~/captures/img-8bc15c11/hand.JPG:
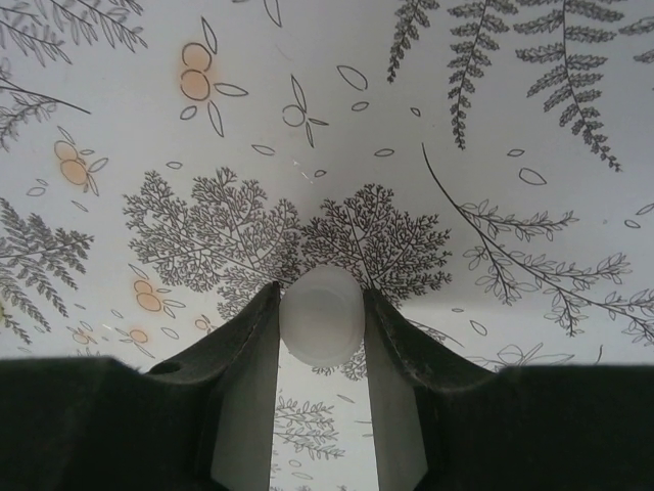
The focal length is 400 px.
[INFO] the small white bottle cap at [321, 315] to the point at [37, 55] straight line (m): 0.123
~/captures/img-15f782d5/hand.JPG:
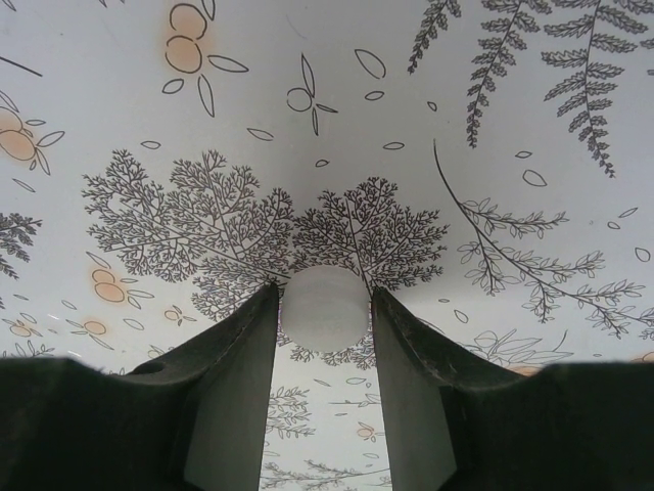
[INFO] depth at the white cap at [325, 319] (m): 0.138
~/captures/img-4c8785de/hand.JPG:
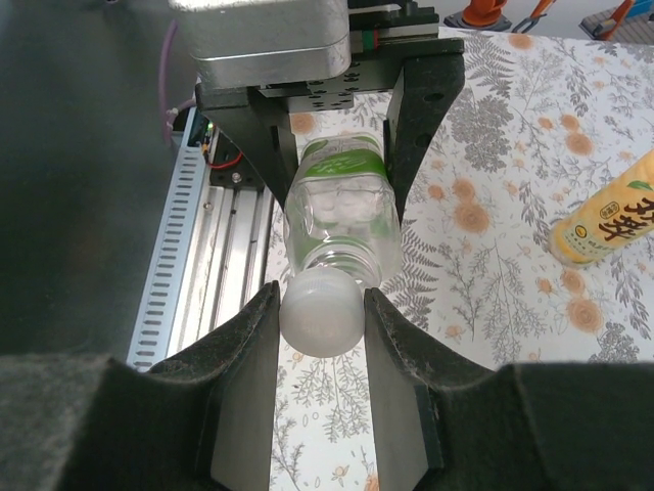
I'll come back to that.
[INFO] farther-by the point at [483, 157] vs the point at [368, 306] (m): 0.429
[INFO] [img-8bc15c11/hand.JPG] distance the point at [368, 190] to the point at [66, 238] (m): 0.125
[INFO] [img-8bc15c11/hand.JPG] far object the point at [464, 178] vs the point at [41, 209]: point at [41, 209]
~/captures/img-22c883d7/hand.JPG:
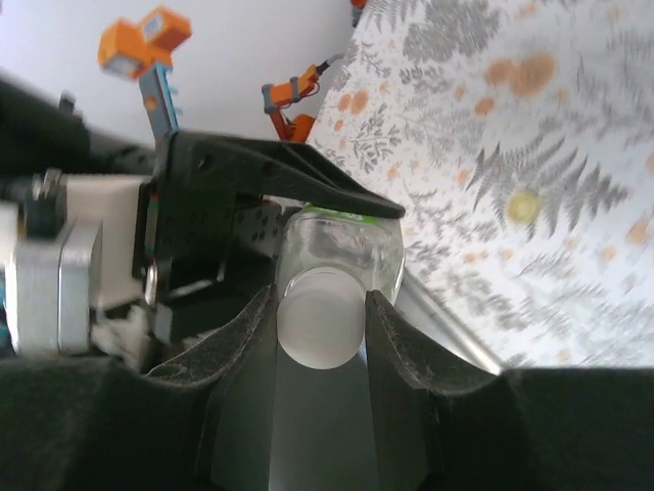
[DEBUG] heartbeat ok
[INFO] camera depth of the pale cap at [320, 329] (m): 0.143
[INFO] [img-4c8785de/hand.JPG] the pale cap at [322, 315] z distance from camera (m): 0.139
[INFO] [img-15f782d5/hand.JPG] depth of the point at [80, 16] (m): 0.099
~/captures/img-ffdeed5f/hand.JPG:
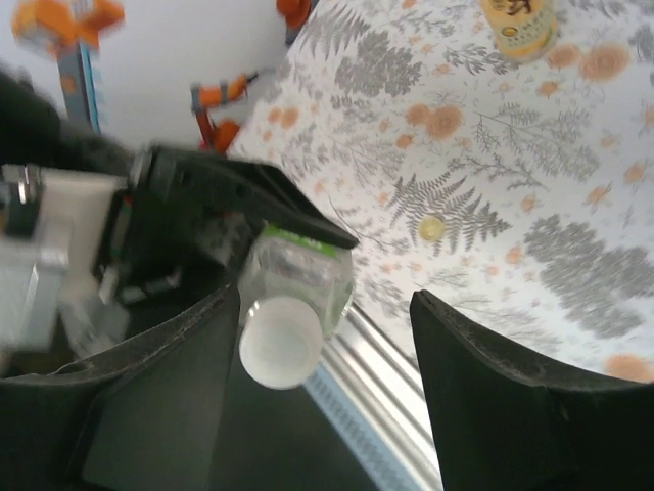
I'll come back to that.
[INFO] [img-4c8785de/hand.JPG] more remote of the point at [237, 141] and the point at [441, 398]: point at [237, 141]
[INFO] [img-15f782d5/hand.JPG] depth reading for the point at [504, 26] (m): 0.096
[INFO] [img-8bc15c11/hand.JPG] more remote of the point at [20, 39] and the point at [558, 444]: point at [20, 39]
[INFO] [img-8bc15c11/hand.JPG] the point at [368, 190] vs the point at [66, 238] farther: point at [66, 238]
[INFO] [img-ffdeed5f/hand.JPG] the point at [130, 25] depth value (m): 0.619
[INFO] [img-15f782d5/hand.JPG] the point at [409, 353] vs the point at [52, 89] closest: point at [409, 353]
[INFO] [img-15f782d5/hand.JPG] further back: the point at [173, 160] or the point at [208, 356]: point at [173, 160]
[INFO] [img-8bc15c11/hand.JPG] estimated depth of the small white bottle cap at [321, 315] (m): 0.139
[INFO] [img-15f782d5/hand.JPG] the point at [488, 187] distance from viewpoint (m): 0.122
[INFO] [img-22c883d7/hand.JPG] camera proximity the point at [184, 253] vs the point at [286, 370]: point at [184, 253]
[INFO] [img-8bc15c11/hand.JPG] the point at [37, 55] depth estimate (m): 0.126
